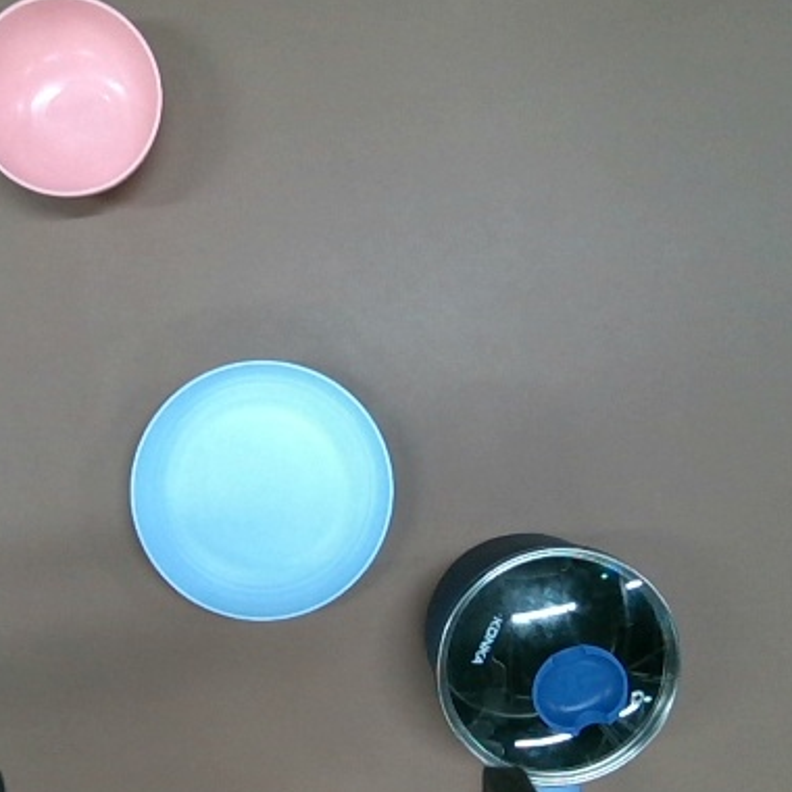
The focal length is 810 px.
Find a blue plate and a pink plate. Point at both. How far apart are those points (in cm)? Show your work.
Blue plate: pixel (263, 488), depth ≈ 63.5 cm
Pink plate: pixel (65, 96), depth ≈ 59.4 cm
Offset in the image plane ≈ 32.5 cm
Depth offset = 63.5 - 59.4 = 4.1 cm
Straight-line distance = sqrt(offset in the image plane^2 + depth offset^2) = sqrt(32.5^2 + 4.1^2) = 32.8 cm
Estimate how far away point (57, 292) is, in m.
0.620
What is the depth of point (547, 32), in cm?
59.7
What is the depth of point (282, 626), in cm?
65.0
